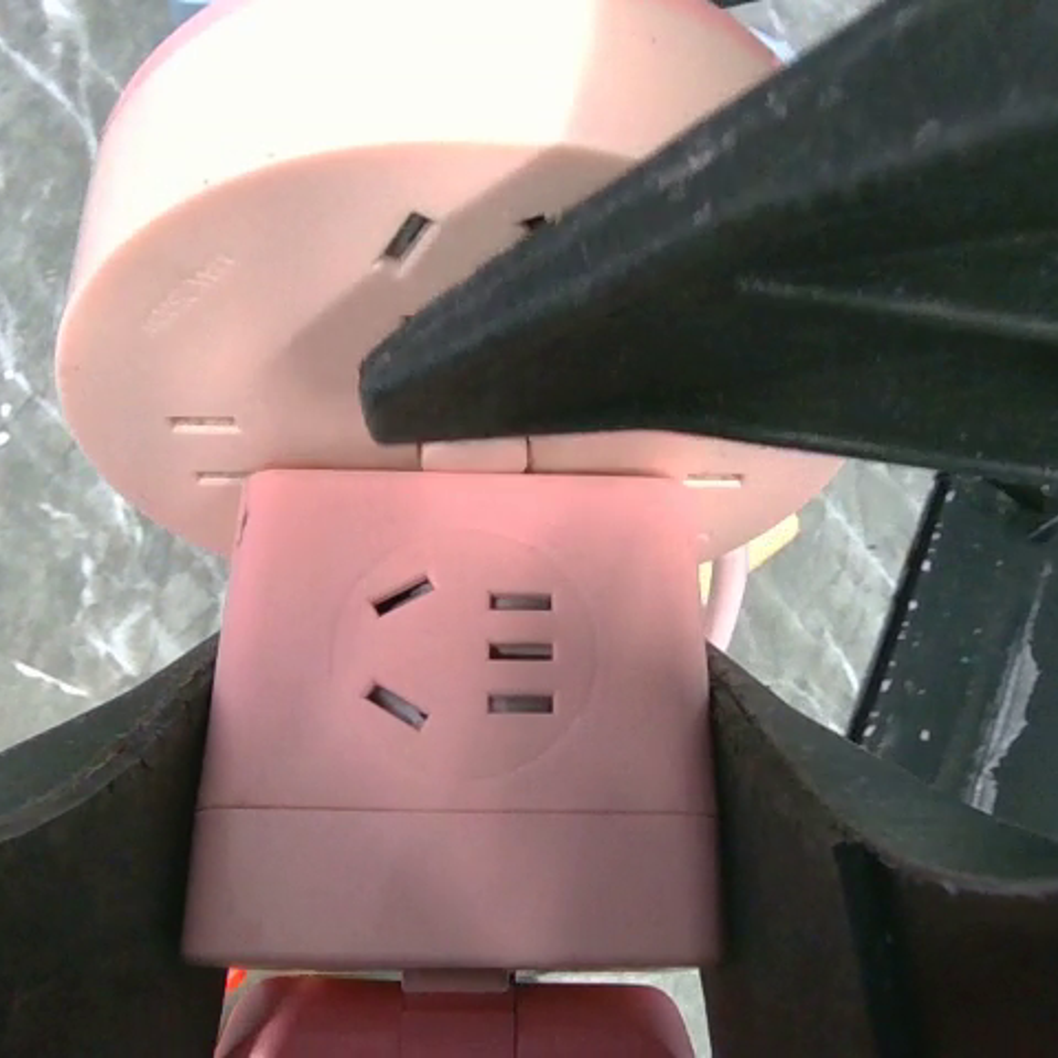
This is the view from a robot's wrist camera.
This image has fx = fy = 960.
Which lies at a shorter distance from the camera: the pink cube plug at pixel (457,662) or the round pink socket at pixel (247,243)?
round pink socket
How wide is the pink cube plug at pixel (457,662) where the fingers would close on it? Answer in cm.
5.7
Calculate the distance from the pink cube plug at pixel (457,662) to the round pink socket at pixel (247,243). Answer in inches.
2.0
